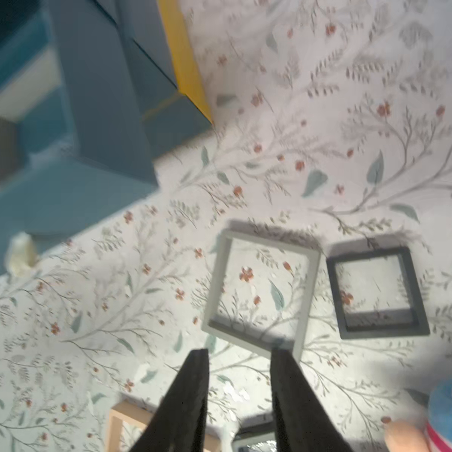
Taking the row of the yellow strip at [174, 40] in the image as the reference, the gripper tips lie below it.
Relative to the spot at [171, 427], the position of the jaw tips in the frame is higher.
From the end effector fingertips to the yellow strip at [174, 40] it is 33 cm.
